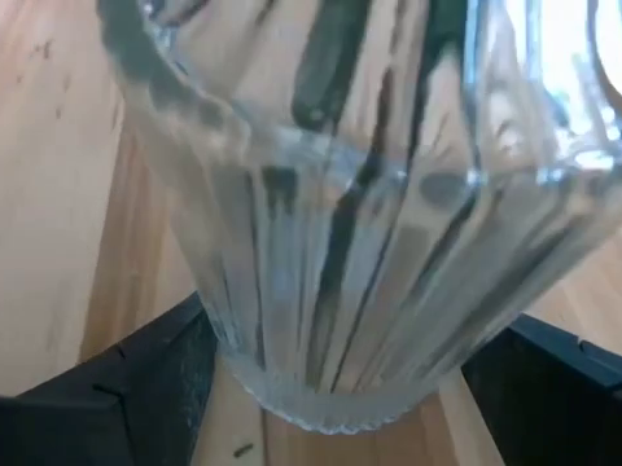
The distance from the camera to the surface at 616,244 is twelve centimetres.
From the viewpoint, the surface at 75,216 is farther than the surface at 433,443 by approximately two centimetres.
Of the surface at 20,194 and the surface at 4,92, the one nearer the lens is the surface at 20,194.
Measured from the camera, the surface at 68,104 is fourteen centimetres away.
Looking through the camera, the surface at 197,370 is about eight centimetres away.
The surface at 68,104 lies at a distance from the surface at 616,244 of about eighteen centimetres.
